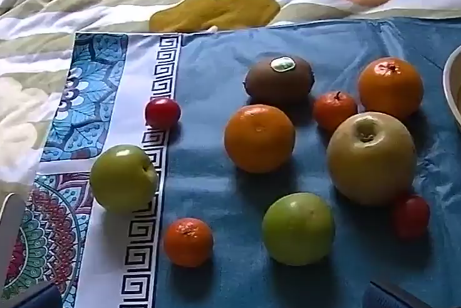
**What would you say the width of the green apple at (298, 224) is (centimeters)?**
About 5 cm.

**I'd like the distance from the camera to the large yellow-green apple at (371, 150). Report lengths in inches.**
It's about 14 in away.

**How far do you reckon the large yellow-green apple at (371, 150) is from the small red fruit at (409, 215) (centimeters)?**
6 cm or so.

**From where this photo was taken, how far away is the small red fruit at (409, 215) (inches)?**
13 in.

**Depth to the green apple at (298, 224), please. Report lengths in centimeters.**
It's 33 cm away.

